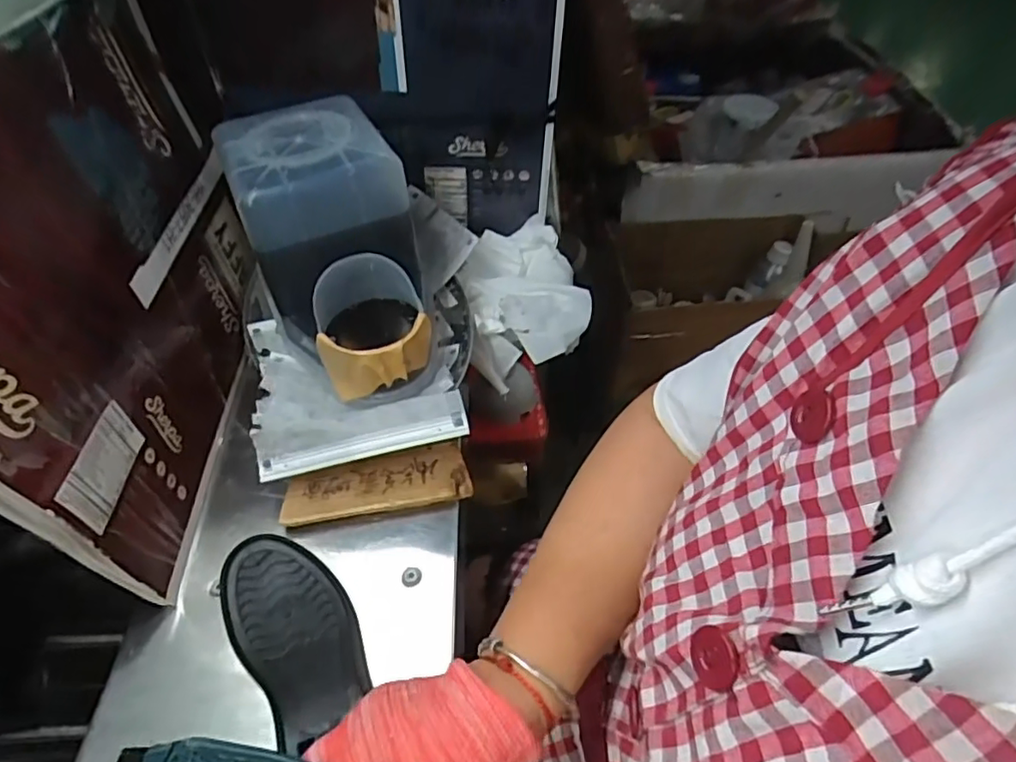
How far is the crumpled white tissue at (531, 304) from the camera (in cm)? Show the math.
Edges: (486, 229), (556, 356)
True span ≈ 15.6 cm
Apparent span = √((556 − 486)² + (356 − 229)²) = 145 px
Focal length ≈ 600 px
Distance = focal length × true span ÷ apparent span = 600 × 15.6 ÷ 145 = 64.6 cm
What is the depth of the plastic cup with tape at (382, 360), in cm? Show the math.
Edges: (365, 253), (365, 397)
True span ≈ 11.7 cm
Apparent span = 397 − 253 = 144 px
Distance = focal length × true span ÷ apparent span = 600 × 11.7 ÷ 144 = 48.8 cm
